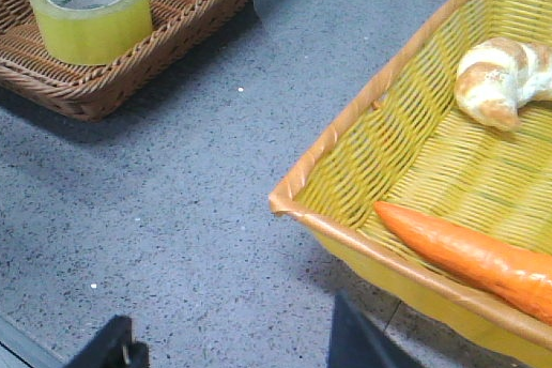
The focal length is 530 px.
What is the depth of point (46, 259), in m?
0.377
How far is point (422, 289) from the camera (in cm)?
28.3
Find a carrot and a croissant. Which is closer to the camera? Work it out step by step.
Carrot: at (531, 279), depth ≈ 29.6 cm
Croissant: at (504, 73), depth ≈ 41.9 cm
Compare the depths: 29.6 < 41.9
Closer: carrot
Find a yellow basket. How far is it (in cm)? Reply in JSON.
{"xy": [402, 146], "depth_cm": 40.9}
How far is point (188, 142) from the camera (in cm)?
45.5
